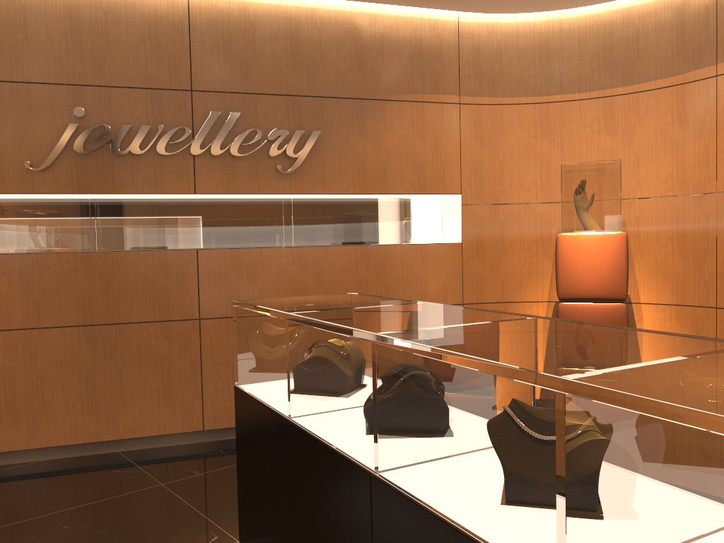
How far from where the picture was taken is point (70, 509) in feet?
11.6

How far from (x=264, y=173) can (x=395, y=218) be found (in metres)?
1.10

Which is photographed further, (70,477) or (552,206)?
(552,206)

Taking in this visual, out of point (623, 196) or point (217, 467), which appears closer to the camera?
point (217, 467)

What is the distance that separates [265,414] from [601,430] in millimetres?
1624

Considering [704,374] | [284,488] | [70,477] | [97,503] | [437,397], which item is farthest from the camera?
[70,477]

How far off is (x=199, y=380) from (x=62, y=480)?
109 cm

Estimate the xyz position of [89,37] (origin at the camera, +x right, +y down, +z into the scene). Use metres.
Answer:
(-1.88, -1.62, 4.33)

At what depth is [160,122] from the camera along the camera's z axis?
14.7 feet

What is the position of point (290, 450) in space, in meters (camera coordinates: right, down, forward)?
(-0.25, 0.62, 2.18)

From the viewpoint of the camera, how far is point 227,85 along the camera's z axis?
182 inches

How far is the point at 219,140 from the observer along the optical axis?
4.56 metres

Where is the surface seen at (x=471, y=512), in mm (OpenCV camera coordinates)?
(227, 496, 1293)

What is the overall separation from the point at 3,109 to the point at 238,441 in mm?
2982

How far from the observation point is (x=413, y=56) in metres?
5.05

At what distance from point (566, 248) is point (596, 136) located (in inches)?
48.9

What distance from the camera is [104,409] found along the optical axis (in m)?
4.44

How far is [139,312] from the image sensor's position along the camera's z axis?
4.49 m

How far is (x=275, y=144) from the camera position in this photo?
15.4 ft

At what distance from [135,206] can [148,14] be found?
1.36m

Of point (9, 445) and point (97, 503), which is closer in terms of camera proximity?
point (97, 503)

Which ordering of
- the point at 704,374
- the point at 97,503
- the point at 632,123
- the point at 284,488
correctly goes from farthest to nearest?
1. the point at 632,123
2. the point at 97,503
3. the point at 284,488
4. the point at 704,374

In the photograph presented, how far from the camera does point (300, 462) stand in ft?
6.89
